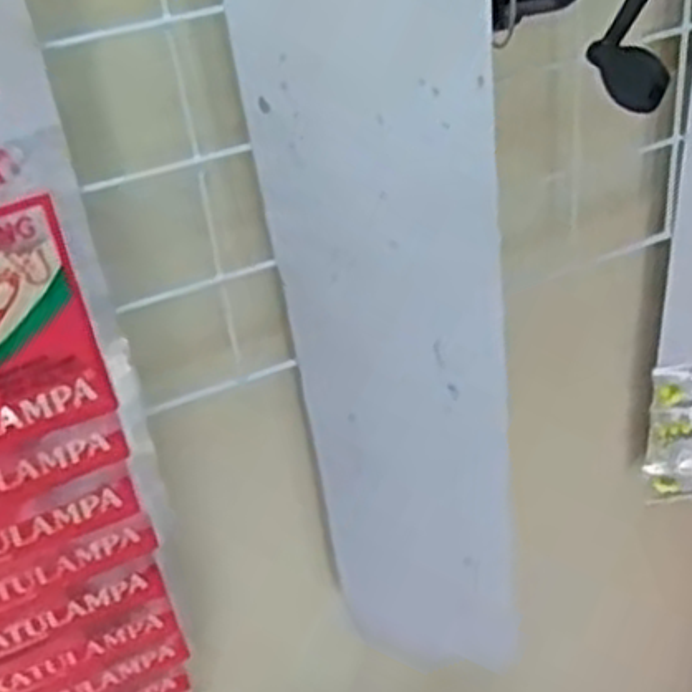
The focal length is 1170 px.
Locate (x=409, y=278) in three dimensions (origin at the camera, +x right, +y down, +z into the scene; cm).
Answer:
(2.7, -2.9, 49.5)

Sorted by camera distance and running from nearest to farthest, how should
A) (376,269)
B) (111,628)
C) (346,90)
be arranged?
1. (346,90)
2. (376,269)
3. (111,628)

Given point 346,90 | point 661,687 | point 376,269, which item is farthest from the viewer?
point 661,687

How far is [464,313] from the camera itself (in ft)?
1.638

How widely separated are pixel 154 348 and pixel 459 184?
0.154 m

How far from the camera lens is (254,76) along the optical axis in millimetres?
449

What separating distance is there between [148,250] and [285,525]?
19.0cm

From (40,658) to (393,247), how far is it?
10.36 inches

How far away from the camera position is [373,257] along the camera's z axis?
0.495 metres

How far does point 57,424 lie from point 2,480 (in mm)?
34

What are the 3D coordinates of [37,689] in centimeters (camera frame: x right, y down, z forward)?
(-14.9, 16.7, 58.8)

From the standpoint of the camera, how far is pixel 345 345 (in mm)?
530

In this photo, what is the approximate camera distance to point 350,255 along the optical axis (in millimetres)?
498

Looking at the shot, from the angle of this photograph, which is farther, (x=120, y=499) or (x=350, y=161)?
(x=120, y=499)

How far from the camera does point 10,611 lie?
542 millimetres

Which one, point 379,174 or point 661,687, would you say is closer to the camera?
point 379,174

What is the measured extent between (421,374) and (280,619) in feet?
0.748

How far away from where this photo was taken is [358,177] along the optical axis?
0.471m

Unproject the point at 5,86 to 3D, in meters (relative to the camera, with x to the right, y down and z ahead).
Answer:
(-0.119, -0.091, 0.423)

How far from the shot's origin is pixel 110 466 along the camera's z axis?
1.696ft

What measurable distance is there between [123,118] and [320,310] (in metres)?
0.119

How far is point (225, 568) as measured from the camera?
25.23 inches

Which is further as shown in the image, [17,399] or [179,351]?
[179,351]
